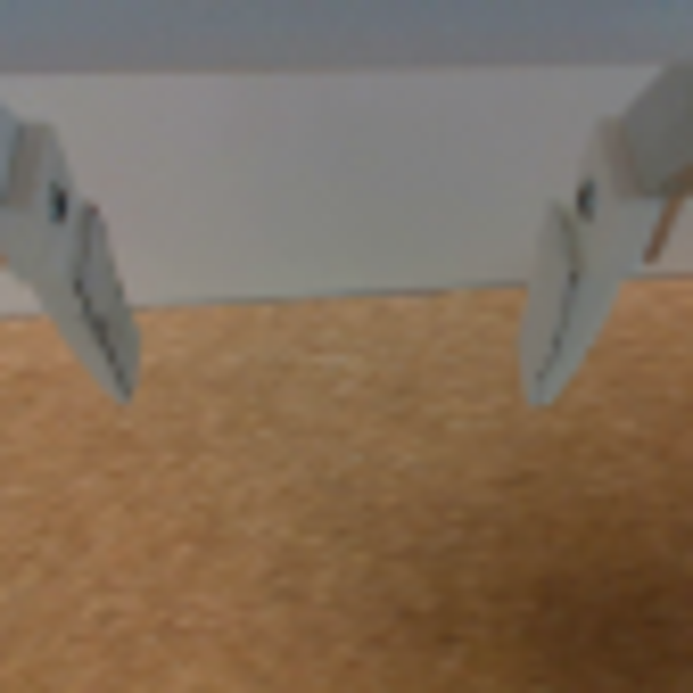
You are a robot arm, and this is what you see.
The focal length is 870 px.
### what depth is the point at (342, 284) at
roughly 0.421 metres

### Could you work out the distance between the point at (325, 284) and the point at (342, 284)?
roughly 0.008 metres

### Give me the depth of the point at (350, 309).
roughly 0.395 metres

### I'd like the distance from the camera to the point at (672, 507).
roughly 0.329 metres

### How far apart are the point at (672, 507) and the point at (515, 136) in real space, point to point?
roughly 0.181 metres

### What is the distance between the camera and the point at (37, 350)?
roughly 0.386 metres

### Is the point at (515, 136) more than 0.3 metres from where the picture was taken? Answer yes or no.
yes

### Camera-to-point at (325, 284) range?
roughly 0.422 metres

